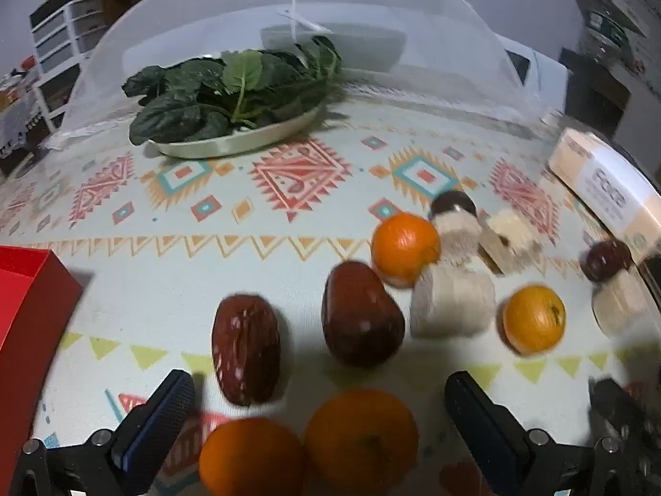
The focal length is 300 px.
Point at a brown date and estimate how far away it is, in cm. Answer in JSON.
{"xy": [364, 324], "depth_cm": 9.9}
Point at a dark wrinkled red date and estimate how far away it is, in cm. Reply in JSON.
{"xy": [246, 333], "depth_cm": 10.0}
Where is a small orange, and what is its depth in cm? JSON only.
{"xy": [535, 313], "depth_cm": 10.1}
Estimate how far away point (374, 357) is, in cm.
10.1
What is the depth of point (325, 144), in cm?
21.7
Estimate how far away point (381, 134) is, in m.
0.23
